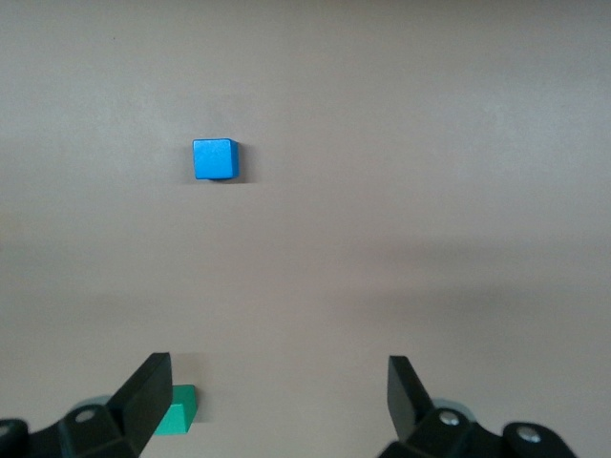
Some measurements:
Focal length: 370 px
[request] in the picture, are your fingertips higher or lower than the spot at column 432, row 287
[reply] lower
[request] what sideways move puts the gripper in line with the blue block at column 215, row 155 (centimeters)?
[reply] 10.1 cm left
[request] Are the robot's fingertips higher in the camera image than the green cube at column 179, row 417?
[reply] yes
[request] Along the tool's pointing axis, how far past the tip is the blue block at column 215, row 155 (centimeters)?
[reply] roughly 31.0 cm
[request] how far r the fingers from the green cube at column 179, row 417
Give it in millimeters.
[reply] roughly 445 mm
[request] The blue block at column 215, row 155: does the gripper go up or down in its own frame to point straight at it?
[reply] up
